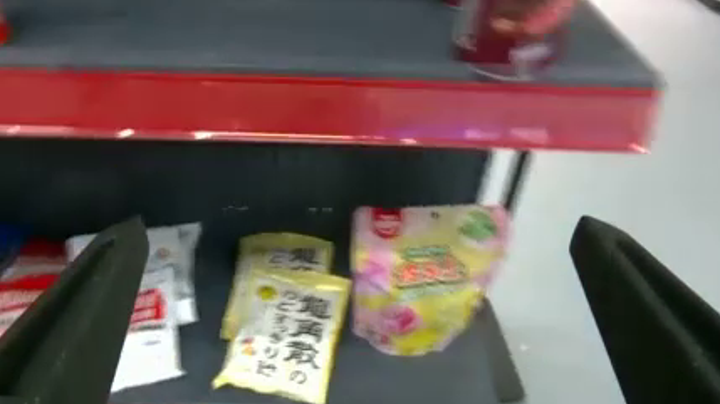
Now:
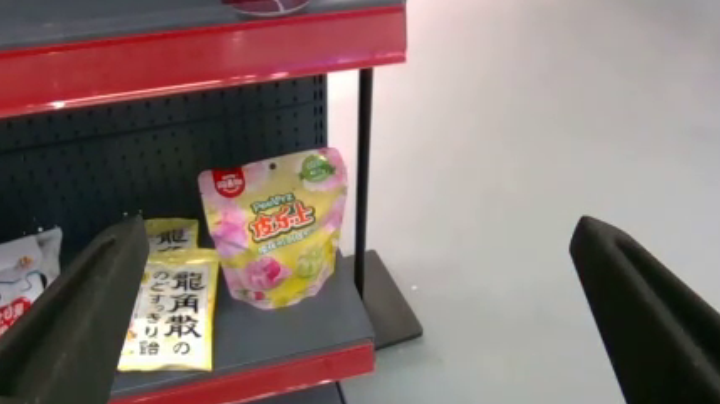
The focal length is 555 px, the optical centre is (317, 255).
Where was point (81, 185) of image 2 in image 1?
[229, 189]
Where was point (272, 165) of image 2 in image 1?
[434, 213]
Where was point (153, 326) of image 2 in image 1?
[274, 346]
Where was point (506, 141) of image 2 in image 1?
[654, 209]
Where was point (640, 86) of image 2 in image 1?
out of view
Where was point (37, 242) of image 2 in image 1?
[178, 234]
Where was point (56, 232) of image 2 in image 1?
[194, 227]
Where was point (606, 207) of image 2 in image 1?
out of view
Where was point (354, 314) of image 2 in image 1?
[481, 383]
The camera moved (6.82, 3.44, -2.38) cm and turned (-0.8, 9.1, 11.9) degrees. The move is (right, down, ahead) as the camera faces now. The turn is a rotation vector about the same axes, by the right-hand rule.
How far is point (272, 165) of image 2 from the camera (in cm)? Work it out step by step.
Same point in image 1: (434, 213)
Lens distortion: small
Corrected for the turn = (434, 213) rotated by (0.8, -9.1, -11.9) degrees = (333, 192)
Disparity in x = 333 - 272 = 61 px
Pixels from centre = 333 - 317 = 16 px
Depth = (focal length * move right - pixels from centre * move ahead) / disparity = (555 * 6.82 - 16 * (-2.38)) / 61 = (3785.1 - (-38.08)) / 61 = 3823.18 / 61 = 62.7 cm
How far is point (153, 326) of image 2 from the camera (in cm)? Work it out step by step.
Same point in image 1: (274, 346)
Lens distortion: small
Corrected for the turn = (274, 346) rotated by (0.8, -9.1, -11.9) degrees = (204, 356)
Disparity in x = 204 - 153 = 51 px
Pixels from centre = 204 - 317 = -113 px
Depth = (focal length * move right - pixels from centre * move ahead) / disparity = (555 * 6.82 - (-113) * (-2.38)) / 51 = (3785.1 - 268.94) / 51 = 3516.16 / 51 = 68.9 cm
